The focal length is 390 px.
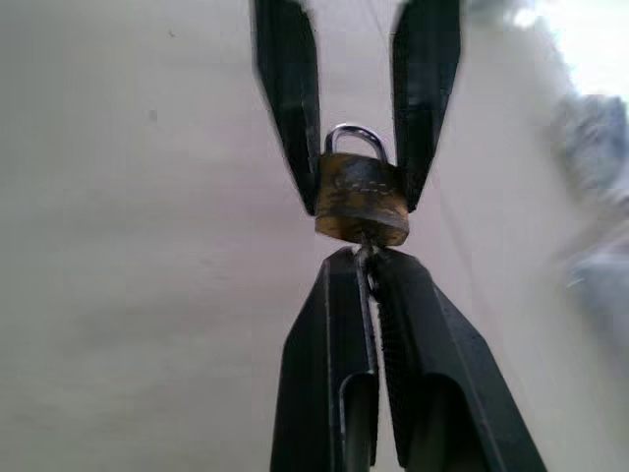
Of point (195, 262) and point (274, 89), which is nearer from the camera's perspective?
point (274, 89)

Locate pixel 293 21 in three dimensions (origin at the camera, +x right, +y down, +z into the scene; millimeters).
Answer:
(-4, -49, 88)

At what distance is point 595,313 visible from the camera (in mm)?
271

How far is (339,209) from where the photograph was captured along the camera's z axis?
0.091 metres

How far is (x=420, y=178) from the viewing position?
9.9 cm

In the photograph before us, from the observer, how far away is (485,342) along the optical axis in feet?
0.219

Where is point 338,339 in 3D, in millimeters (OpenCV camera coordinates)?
(5, 18, 65)

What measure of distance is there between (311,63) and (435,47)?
0.096 feet

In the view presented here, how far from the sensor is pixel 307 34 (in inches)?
3.54

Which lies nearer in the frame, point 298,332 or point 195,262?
point 298,332

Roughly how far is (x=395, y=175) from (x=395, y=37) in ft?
0.110

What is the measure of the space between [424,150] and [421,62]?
0.068 feet

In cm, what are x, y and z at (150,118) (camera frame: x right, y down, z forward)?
(-7.1, -5.2, 17.1)

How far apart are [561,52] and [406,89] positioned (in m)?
0.437

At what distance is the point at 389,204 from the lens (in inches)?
3.75

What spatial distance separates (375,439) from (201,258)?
11.2cm

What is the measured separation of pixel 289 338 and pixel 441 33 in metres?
0.075

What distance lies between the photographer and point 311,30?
0.091 meters

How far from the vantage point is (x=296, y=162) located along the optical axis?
9.4cm

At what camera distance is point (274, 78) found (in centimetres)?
8.9
